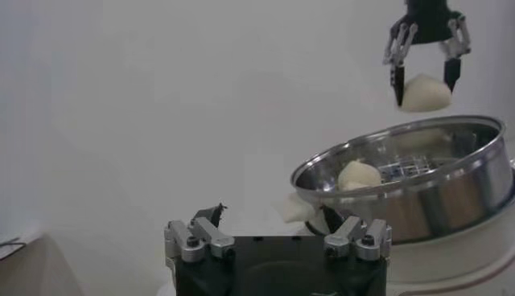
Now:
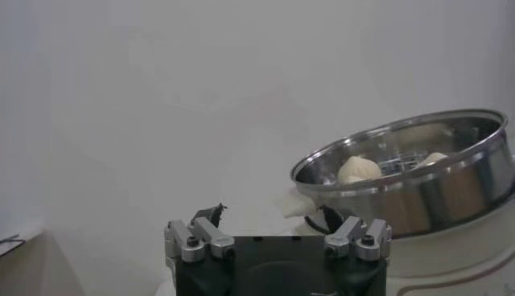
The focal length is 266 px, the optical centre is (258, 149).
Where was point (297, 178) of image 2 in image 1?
[297, 184]
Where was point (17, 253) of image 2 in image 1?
[17, 257]
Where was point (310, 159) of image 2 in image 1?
[310, 164]
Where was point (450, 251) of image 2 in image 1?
[448, 257]
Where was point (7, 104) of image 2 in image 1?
[8, 107]
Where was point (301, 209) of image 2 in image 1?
[301, 214]
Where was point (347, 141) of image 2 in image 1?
[346, 146]
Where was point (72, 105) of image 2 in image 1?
[72, 108]
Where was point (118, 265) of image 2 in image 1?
[118, 267]
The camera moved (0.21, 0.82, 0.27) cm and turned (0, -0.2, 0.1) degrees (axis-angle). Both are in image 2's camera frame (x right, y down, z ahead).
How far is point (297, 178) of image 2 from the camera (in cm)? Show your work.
Same point in image 1: (297, 184)
Lens distortion: small
Corrected for the turn = (297, 184) rotated by (0, 0.2, -0.1) degrees = (298, 184)
Disparity in y = 184 - 178 = 6 px, too small to triangulate
Depth by eye ≈ 43.0 cm
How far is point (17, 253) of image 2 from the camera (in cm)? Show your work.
Same point in image 1: (17, 257)
Lens distortion: small
Corrected for the turn = (17, 257) rotated by (0, 0.2, -0.1) degrees = (19, 257)
Disparity in y = 257 - 253 = 4 px, too small to triangulate
Depth by eye ≈ 66.6 cm
